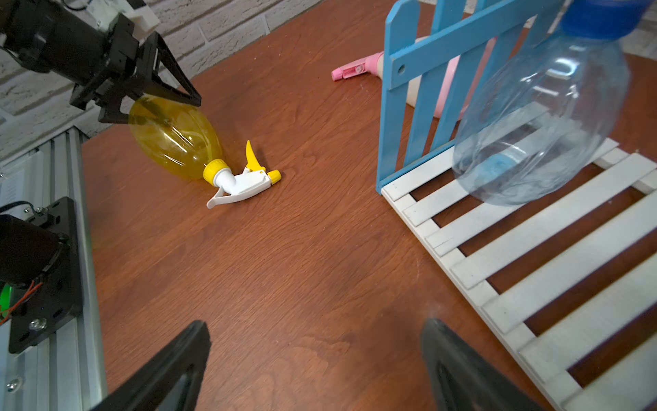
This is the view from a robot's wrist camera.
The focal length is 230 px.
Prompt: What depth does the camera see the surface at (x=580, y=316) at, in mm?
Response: 169 millimeters.

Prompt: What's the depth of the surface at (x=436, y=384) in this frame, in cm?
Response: 8.8 centimeters.

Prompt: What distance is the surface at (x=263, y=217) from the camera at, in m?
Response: 0.284 meters.

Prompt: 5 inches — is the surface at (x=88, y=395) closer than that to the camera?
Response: No.

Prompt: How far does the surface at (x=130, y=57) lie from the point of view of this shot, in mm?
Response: 240 millimeters.

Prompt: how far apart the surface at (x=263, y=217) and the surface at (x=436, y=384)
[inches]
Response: 9.1 inches.

